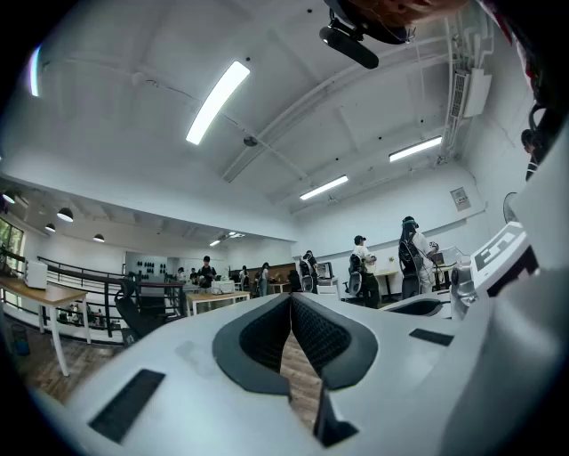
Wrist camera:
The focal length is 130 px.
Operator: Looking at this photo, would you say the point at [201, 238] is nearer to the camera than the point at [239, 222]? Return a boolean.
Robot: False
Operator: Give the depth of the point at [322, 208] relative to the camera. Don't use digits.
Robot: Four hundred thirty-eight centimetres
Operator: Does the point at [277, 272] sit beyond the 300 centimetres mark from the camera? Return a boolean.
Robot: True
